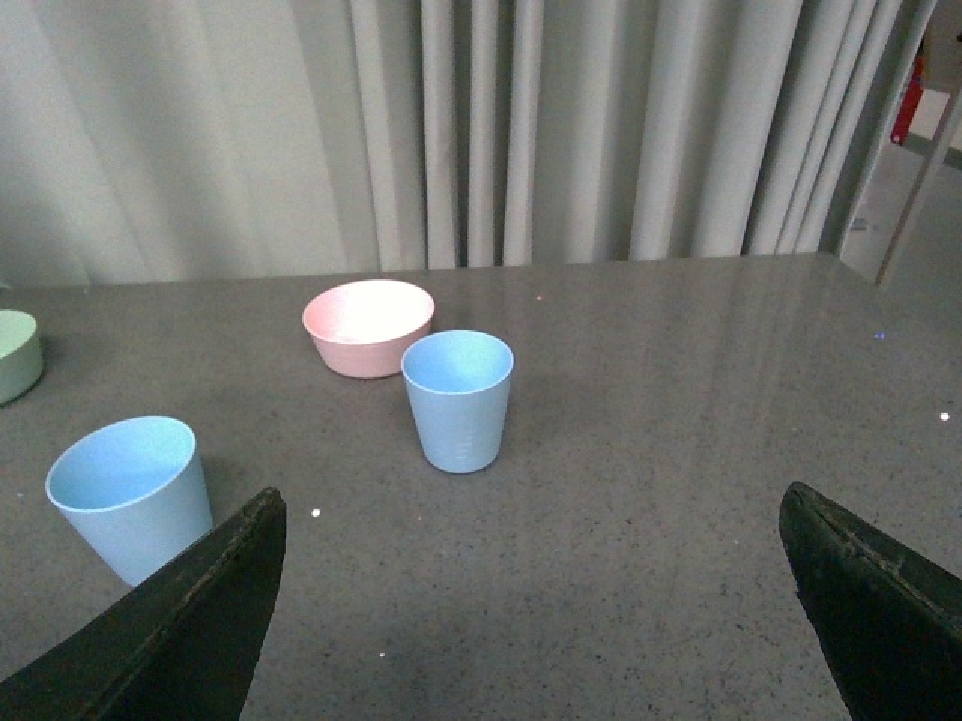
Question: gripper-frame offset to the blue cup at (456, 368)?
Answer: 2.8 cm left, 15.6 cm down and 31.2 cm forward

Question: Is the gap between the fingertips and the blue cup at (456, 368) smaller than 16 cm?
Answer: no

